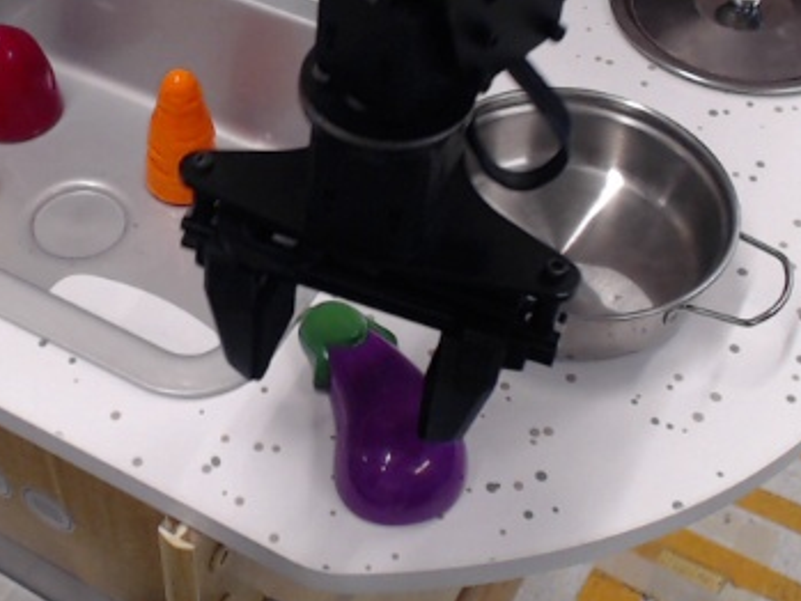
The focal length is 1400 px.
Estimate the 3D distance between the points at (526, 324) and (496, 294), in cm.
1.1
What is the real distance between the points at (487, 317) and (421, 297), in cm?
1.8
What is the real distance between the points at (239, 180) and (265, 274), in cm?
2.6
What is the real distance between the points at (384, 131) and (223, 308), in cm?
9.0
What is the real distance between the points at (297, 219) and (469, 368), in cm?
5.6
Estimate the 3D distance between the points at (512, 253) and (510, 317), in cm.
1.6
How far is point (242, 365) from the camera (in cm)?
38.5
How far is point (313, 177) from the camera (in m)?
0.328
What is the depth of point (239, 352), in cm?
38.1
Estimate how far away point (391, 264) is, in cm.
33.5
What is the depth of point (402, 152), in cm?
30.2
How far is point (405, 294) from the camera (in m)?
0.351
